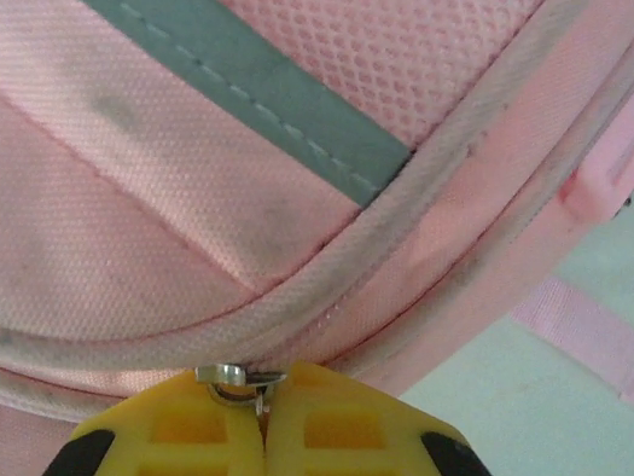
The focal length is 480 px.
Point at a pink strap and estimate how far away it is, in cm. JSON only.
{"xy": [558, 313], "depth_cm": 20.2}
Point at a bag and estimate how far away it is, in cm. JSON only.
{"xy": [178, 144], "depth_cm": 6.8}
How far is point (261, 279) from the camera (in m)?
0.074
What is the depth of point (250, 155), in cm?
6.9
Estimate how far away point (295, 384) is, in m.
0.078
